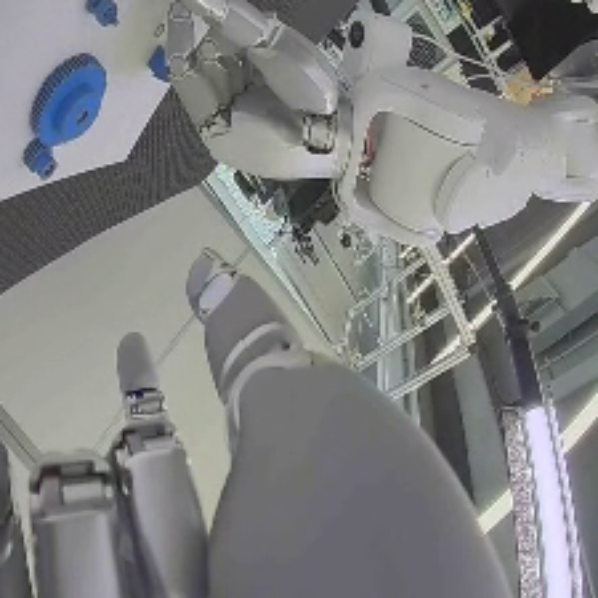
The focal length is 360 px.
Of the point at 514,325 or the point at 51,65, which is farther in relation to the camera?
the point at 514,325

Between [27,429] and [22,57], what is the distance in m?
0.988

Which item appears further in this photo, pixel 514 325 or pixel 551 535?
pixel 514 325

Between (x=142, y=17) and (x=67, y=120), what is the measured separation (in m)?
0.084

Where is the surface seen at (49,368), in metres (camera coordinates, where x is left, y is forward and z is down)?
(0.762, 0.925, 0.137)

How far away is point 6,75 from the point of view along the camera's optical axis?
0.158 m

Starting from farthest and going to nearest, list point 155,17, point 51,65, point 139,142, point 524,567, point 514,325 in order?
1. point 514,325
2. point 524,567
3. point 139,142
4. point 155,17
5. point 51,65

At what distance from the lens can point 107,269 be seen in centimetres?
118.4

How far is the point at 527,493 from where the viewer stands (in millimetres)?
538

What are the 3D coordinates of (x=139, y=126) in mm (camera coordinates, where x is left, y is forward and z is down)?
(167, 367, -161)

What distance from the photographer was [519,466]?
571mm

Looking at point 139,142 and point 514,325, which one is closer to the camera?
point 139,142

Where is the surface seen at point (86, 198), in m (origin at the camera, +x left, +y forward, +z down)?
(0.244, 0.380, -0.108)

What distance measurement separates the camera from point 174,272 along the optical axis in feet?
4.620

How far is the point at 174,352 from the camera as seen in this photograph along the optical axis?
1.315 meters

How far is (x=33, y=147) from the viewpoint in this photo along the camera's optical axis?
219 mm

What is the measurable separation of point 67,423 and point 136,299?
18.06 inches

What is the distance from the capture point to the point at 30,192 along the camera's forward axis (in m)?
0.266

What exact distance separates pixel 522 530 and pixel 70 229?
0.786 metres

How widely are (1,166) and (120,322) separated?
106.3 centimetres

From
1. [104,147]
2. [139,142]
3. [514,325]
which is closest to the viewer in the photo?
[104,147]

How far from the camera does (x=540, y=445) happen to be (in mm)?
566

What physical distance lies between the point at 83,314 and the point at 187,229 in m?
0.544
